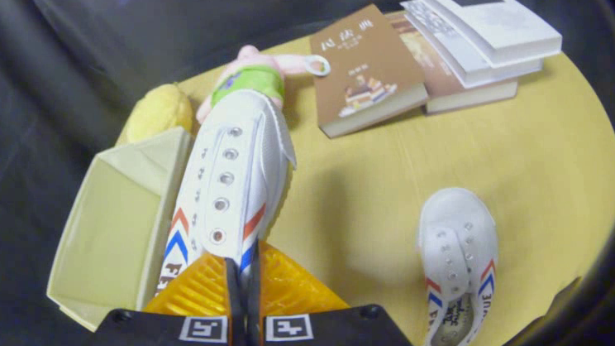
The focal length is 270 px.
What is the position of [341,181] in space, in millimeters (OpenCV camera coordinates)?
(48, 14, 377)

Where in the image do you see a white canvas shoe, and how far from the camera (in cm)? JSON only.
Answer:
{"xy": [229, 183], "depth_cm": 13.7}

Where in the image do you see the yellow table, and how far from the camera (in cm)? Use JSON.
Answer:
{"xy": [455, 153], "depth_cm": 33.3}

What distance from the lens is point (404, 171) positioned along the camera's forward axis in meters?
0.350

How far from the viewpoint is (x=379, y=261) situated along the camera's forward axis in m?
0.308

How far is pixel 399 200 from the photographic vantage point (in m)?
0.335

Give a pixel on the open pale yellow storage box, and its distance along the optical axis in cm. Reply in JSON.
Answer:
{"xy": [107, 235], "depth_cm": 31.6}

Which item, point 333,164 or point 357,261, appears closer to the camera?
point 357,261

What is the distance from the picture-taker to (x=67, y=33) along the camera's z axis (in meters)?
0.544

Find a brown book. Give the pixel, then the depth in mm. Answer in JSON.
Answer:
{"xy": [364, 70], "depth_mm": 387}

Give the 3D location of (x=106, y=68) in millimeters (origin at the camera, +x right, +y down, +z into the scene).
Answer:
(-730, -432, 726)

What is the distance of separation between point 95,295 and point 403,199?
44.6cm

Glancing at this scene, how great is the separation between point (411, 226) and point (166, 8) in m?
0.887

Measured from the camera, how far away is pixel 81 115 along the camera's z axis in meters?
0.683

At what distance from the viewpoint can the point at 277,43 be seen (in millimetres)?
743

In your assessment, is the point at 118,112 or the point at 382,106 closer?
the point at 382,106

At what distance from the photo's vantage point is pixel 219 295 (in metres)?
0.095

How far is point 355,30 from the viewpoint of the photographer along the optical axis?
0.448 meters

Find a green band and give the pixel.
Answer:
[252,74]

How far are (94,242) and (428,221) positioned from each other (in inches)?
16.99

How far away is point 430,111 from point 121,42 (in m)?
0.970

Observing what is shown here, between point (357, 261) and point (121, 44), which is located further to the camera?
point (121, 44)

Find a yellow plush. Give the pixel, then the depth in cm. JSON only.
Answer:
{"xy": [160, 112], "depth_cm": 48.8}
